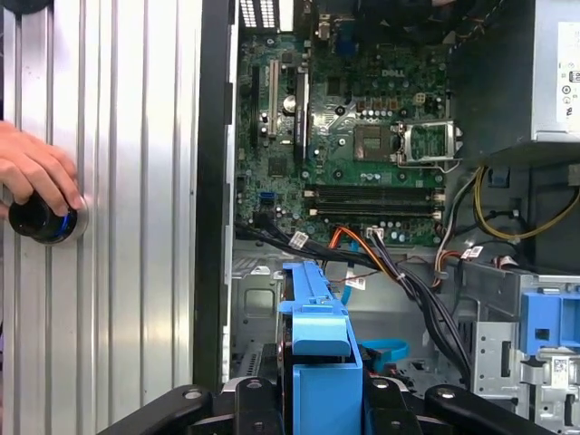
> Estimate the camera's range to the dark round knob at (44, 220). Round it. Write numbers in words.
thirty-nine centimetres
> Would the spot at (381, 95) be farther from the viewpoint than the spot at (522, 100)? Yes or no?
yes
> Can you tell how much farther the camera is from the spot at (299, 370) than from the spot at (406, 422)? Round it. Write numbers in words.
two centimetres
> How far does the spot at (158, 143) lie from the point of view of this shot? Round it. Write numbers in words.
forty-four centimetres
